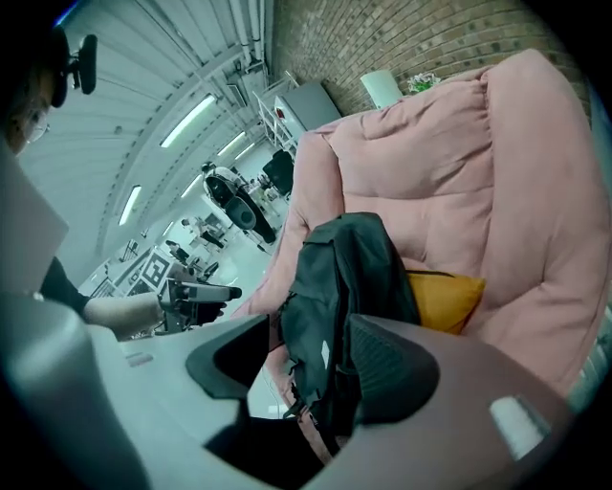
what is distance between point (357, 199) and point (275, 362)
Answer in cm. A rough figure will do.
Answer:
50
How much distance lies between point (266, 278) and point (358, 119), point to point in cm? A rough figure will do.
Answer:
50
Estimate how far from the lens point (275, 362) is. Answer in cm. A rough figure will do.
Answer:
34
